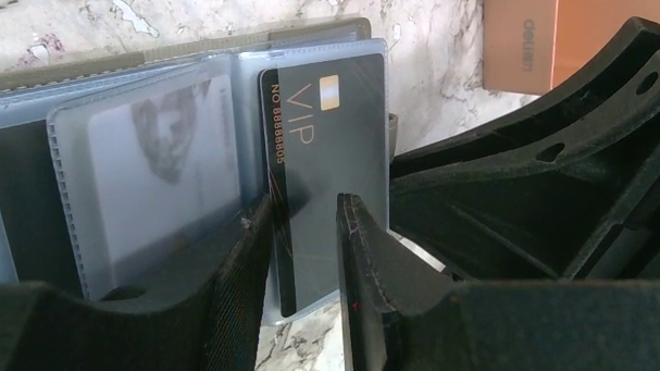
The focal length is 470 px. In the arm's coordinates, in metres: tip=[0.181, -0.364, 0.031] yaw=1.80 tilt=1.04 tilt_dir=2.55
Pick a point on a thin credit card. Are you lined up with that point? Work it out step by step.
Thin credit card: at (324, 109)
Spot straight below the gripper: (292, 200)
Offset right in the image: about 0.016 m
Offset up in the image: about 0.027 m
Image right, in the arm's axes = (cos(yaw), sin(yaw)) = (cos(1.80), sin(1.80)) = (-0.227, 0.974)
Image up, in the arm's axes = (-sin(yaw), cos(yaw)) = (-0.974, -0.227)
Move = offset right * image right + offset up * image up = 0.016 * (-0.227, 0.974) + 0.027 * (-0.974, -0.227) = (-0.030, 0.009) m
Goal = tip + move = (0.181, -0.364) + (-0.030, 0.009) = (0.151, -0.355) m
Length of the move = sqrt((-0.030)^2 + 0.009^2) = 0.031 m
Lined up (within 0.02 m)? 0.031 >= 0.02, so no
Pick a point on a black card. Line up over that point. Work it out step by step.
Black card: at (16, 150)
Spot straight below the gripper: (292, 200)
Offset right in the image: about -0.075 m
Offset up in the image: about 0.031 m
Image right, in the arm's axes = (cos(yaw), sin(yaw)) = (cos(1.80), sin(1.80)) = (-0.227, 0.974)
Image up, in the arm's axes = (-sin(yaw), cos(yaw)) = (-0.974, -0.227)
Move = offset right * image right + offset up * image up = -0.075 * (-0.227, 0.974) + 0.031 * (-0.974, -0.227) = (-0.013, -0.080) m
Goal = tip + move = (0.181, -0.364) + (-0.013, -0.080) = (0.168, -0.444) m
Length of the move = sqrt((-0.013)^2 + (-0.080)^2) = 0.081 m
Lined up to begin with (within 0.02 m)? 0.081 >= 0.02, so no
